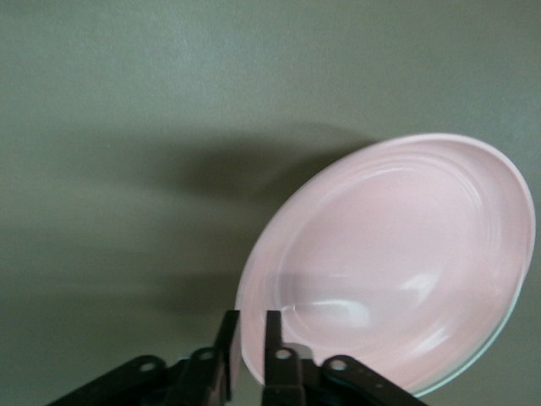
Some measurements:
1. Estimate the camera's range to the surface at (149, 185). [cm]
19.6 centimetres, roughly.
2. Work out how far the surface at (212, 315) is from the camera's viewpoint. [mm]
That's 228 millimetres.
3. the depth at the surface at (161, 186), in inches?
It's about 7.8 inches away.
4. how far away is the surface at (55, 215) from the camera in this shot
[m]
It's roughly 0.191 metres from the lens.
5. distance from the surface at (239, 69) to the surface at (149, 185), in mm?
That's roughly 86 millimetres.
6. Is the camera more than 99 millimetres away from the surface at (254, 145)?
Yep
